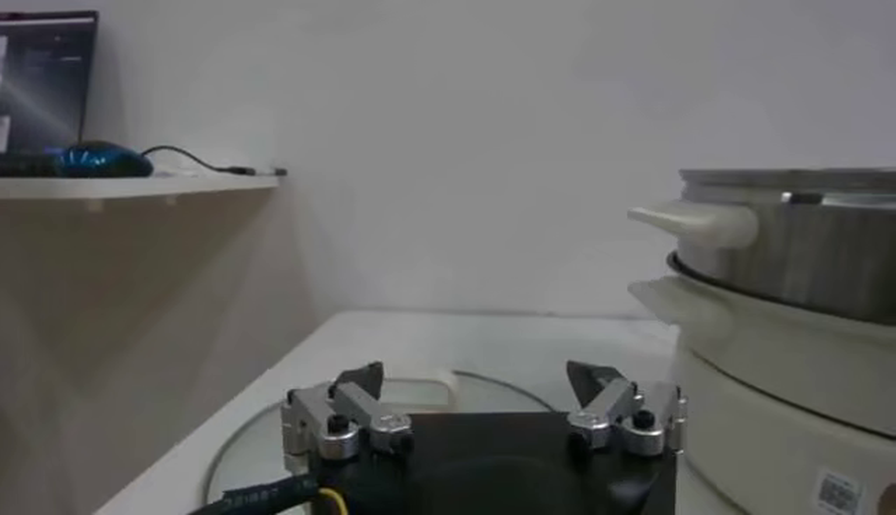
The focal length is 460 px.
**Question:** Depth estimate for the cream handle at (x=717, y=226), please.
Options: 26 cm | 37 cm
**Answer:** 26 cm

**Question:** How much does the cream handle at (x=717, y=226) measure along its longest side?
Options: 8 cm | 4 cm | 2 cm | 6 cm
**Answer:** 8 cm

